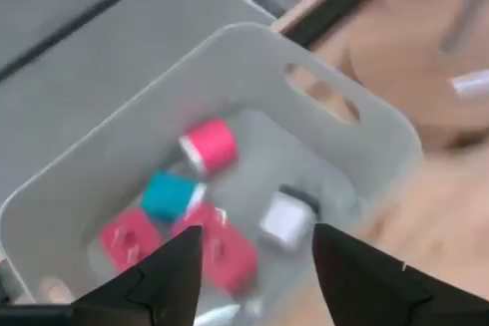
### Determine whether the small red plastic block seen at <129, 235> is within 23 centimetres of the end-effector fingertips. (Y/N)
Y

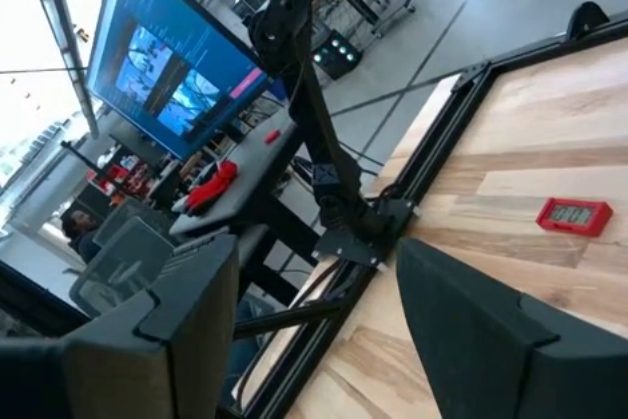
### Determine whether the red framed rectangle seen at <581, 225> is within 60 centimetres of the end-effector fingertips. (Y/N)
Y

